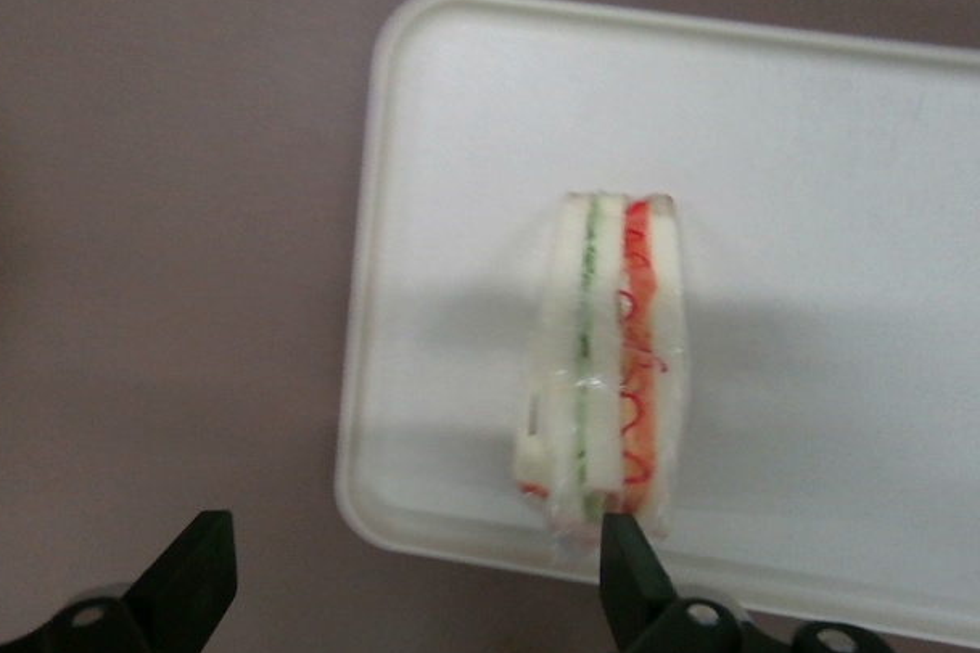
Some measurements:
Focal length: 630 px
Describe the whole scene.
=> A wrapped sandwich with green and reddish-orange fillings lies on a white tray with rounded corners. The tray rests on a plain brownish surface and runs out of view on the right. Two black gripper fingers reach in from the bottom edge.
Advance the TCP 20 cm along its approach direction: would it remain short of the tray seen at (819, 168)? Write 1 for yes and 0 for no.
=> 0
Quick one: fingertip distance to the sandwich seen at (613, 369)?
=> 9.5 cm in a straight line.
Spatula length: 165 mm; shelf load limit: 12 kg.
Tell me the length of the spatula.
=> The spatula is 165 mm long.
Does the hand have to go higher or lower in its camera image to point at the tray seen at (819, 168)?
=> Up, in the camera frame.
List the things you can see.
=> I can see a wrapped sandwich, a white tray, a brownish surface and two black gripper fingers.
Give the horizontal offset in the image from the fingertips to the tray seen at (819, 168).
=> Best guess: 16.8 cm to the right.
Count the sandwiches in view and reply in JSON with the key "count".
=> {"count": 1}
